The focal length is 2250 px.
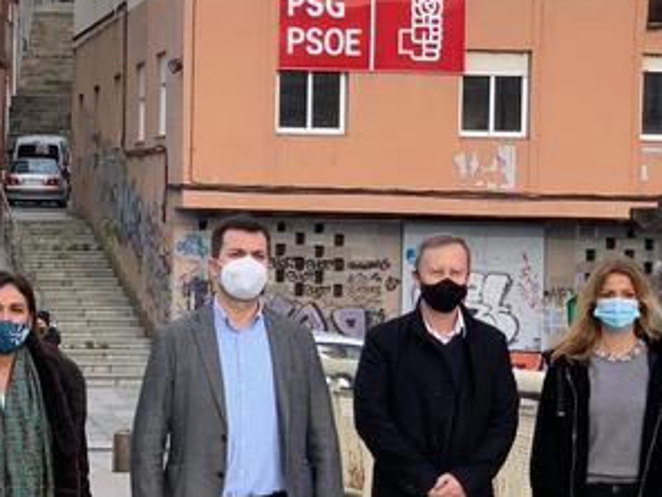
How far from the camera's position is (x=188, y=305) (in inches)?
1525

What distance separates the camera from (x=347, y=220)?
3921 cm

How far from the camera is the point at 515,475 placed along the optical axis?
49.2 ft

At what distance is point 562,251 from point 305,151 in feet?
16.2

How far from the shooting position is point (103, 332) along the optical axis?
4114 centimetres

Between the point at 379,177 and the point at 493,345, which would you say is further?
the point at 379,177

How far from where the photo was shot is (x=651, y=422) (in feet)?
25.2

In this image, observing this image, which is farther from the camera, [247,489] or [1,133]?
[1,133]

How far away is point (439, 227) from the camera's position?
3928cm

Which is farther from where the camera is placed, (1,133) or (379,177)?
(1,133)

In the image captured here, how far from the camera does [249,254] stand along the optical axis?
24.0ft

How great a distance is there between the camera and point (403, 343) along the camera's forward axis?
25.5 feet

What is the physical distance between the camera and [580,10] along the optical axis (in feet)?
128

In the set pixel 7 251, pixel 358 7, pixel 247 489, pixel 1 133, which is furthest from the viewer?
pixel 1 133

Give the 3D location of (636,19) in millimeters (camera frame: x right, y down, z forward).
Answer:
(5179, -3895, 39269)

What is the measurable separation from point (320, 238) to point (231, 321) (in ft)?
104

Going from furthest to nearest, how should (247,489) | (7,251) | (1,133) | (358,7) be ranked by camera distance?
(1,133)
(7,251)
(358,7)
(247,489)

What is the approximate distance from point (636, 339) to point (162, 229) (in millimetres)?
32711

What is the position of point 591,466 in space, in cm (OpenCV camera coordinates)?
(88, 74, 771)

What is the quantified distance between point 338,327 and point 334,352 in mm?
10401

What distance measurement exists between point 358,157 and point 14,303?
31.5m

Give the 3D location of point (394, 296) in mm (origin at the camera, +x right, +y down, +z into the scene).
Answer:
(1111, 844, 39690)

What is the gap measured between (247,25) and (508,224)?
573 centimetres
